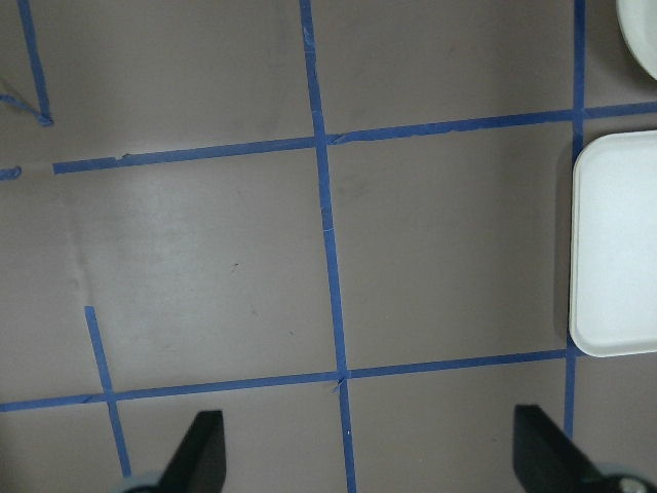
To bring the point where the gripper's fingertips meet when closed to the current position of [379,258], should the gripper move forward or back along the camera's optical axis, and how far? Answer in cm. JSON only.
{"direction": "forward", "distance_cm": 30.8}

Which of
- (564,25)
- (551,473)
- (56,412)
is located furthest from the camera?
(56,412)

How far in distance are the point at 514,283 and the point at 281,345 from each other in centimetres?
24.2

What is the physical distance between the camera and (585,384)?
1.649 feet

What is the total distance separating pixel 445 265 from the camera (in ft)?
1.544

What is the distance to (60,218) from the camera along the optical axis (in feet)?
1.495

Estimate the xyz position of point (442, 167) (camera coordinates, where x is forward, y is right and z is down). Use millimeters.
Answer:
(448, 105, -74)

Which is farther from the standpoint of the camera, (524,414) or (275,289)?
(275,289)

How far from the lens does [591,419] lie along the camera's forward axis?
1.682 feet

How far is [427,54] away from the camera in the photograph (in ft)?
1.393

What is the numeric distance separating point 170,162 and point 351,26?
0.671 feet

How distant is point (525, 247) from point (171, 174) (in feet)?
1.135

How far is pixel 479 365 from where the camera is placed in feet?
1.630

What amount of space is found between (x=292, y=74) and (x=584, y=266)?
336mm

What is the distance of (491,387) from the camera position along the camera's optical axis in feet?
1.649

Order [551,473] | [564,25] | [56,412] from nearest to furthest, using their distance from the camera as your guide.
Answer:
[551,473] < [564,25] < [56,412]

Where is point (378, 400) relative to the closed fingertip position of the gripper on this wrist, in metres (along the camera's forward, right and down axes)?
(0.345, 0.039, 0.105)

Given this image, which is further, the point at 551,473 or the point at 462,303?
the point at 462,303

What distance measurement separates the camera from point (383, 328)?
1.593ft

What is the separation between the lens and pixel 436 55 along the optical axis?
42.5cm

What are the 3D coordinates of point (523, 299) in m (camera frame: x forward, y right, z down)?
(0.480, 0.193, 0.053)

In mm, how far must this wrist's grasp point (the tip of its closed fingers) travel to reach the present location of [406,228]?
316

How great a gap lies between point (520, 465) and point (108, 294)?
0.435 m

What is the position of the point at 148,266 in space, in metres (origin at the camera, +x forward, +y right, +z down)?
(0.468, -0.179, 0.020)

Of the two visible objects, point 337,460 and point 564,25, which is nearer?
point 564,25

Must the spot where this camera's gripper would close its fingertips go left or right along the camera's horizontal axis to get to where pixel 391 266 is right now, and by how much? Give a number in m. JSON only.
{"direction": "right", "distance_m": 0.048}

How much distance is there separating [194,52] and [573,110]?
1.136 ft
